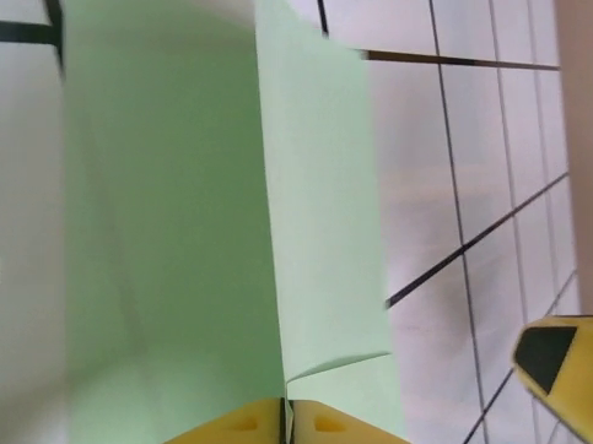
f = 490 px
The camera is separated from the folded paper at (172, 258) by 0.119 metres.
Between point (432, 90) and point (522, 443), the one closer to the camera is point (432, 90).
How much farther point (364, 194) is than point (178, 263) from the camera: 0.070 metres.
Point (55, 162) sits 0.099 metres from the camera.
Comparing how far point (192, 210) and point (519, 404) are from the camera, the nearer is point (192, 210).
